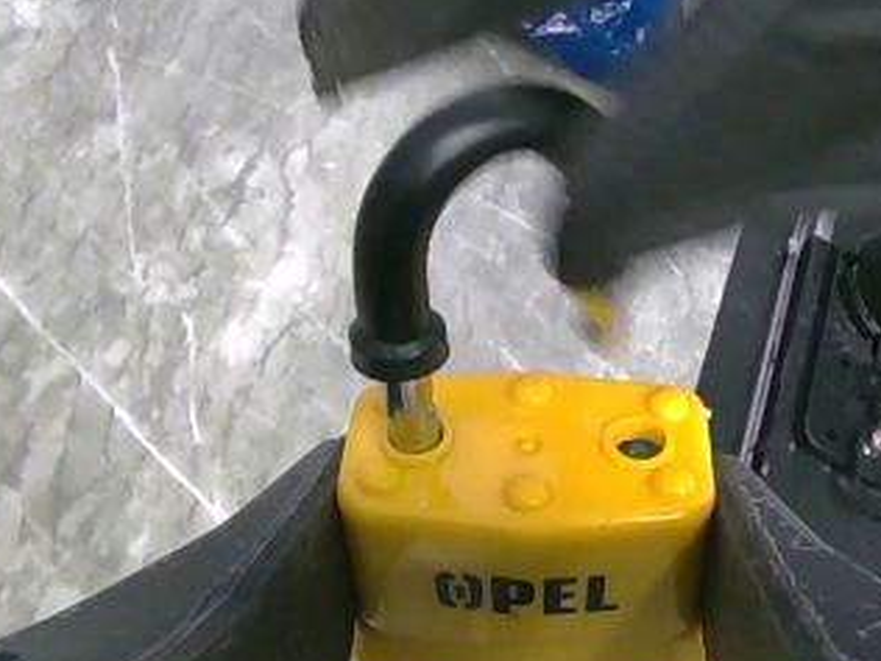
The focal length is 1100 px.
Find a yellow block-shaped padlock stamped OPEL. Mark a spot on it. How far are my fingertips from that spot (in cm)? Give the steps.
Where the fingertips would meet: pixel (541, 477), depth ≈ 14.9 cm
Yellow block-shaped padlock stamped OPEL: pixel (522, 550), depth ≈ 12.3 cm
Forward = object depth - fingertip depth = 12.3 - 14.9 = -2.6 cm
Right of the fingertips ≈ -0.1 cm
Down from the fingertips ≈ 0.5 cm
Straight-line distance = sqrt(forward^2 + right^2 + down^2) = sqrt((-2.6)^2 + (-0.1)^2 + 0.5^2) = 2.6 cm
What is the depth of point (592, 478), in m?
0.127
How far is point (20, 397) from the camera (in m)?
0.335
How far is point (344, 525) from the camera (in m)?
0.125
